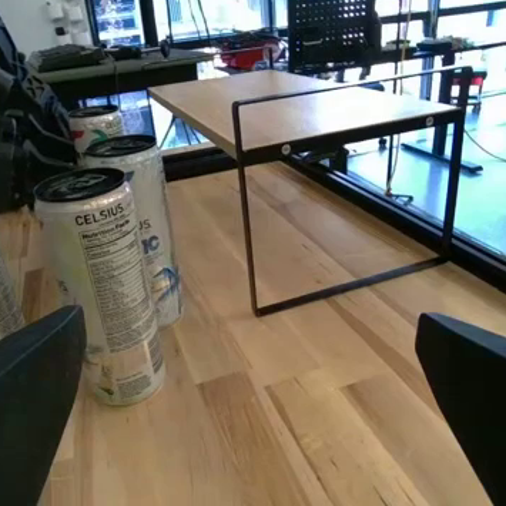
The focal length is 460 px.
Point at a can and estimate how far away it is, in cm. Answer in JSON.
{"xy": [84, 198], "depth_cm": 25.4}
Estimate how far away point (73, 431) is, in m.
0.307
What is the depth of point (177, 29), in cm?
339.0
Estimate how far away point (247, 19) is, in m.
3.456
